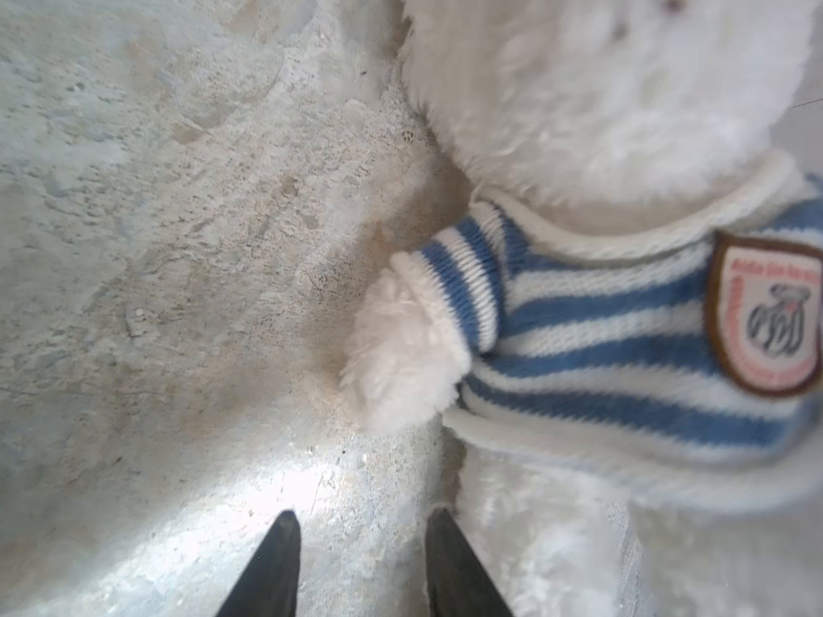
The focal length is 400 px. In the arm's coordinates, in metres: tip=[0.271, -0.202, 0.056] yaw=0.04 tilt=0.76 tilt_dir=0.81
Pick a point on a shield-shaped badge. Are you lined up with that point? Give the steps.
Shield-shaped badge: pixel (769, 316)
Going straight down, the gripper lands at: (273, 467)
Offset right in the image: about 0.082 m
Offset up in the image: about 0.047 m
Image right, in the arm's axes = (cos(yaw), sin(yaw)) = (cos(0.04), sin(0.04)) = (0.999, 0.040)
Image up, in the arm's axes = (-sin(yaw), cos(yaw)) = (-0.040, 0.999)
Move = offset right * image right + offset up * image up = 0.082 * (0.999, 0.040) + 0.047 * (-0.040, 0.999) = (0.080, 0.050) m
Target = tip + move = (0.271, -0.202) + (0.080, 0.050) = (0.351, -0.152) m
Distance to move = sqrt(0.080^2 + 0.050^2) = 0.094 m
Lined up (within 0.02 m)? 0.094 >= 0.02, so no
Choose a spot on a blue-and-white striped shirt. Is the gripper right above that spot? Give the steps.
Blue-and-white striped shirt: pixel (610, 316)
Going straight down, the gripper lands at: (273, 467)
Offset right in the image: about 0.066 m
Offset up in the image: about 0.046 m
Image right, in the arm's axes = (cos(yaw), sin(yaw)) = (cos(0.04), sin(0.04)) = (0.999, 0.040)
Image up, in the arm's axes = (-sin(yaw), cos(yaw)) = (-0.040, 0.999)
Move = offset right * image right + offset up * image up = 0.066 * (0.999, 0.040) + 0.046 * (-0.040, 0.999) = (0.064, 0.049) m
Target = tip + move = (0.271, -0.202) + (0.064, 0.049) = (0.335, -0.153) m
Distance to move = sqrt(0.064^2 + 0.049^2) = 0.081 m
Lined up (within 0.02 m)? 0.081 >= 0.02, so no
